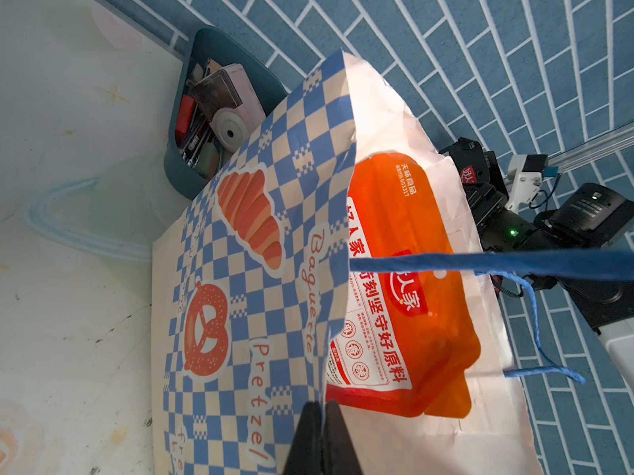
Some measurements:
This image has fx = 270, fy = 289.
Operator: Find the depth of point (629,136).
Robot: Around 57.6 cm.
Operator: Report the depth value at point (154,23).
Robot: Estimated at 40.7 cm.
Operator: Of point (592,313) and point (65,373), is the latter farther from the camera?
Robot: no
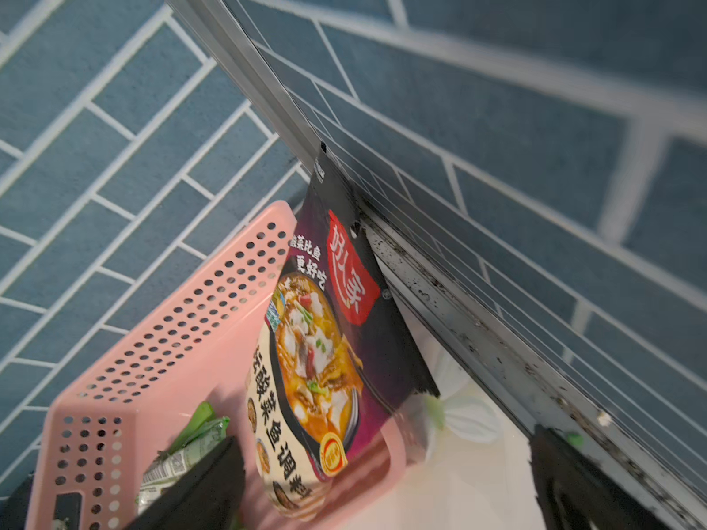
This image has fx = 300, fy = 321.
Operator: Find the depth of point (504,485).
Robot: Around 19.0 cm.
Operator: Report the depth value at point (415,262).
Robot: Estimated at 34.8 cm.
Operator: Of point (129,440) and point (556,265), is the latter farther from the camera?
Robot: no
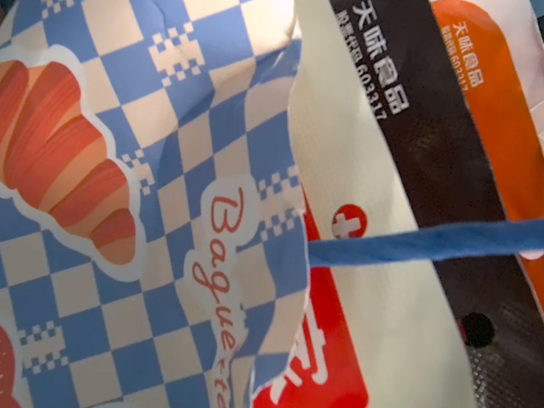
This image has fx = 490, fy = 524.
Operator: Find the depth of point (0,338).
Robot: Around 14.8 cm.
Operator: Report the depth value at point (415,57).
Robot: Estimated at 15.0 cm.
